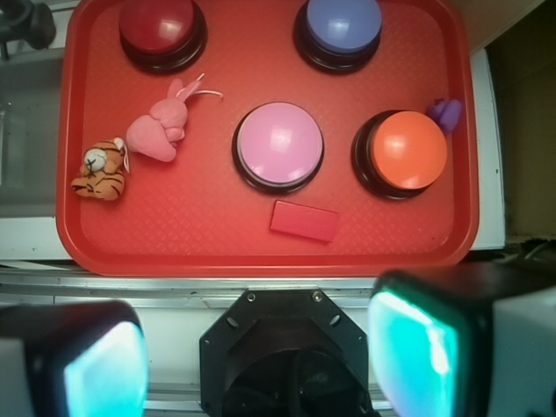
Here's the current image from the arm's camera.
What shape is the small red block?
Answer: A rectangular bar
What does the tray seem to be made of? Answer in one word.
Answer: Plastic
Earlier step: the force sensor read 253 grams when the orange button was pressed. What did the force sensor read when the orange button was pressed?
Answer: The force sensor read 253 grams.
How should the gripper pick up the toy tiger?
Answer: Close the fingers gently around its body so the soft toy isn't squashed.
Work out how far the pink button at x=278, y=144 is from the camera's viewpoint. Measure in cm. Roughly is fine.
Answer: ~26 cm
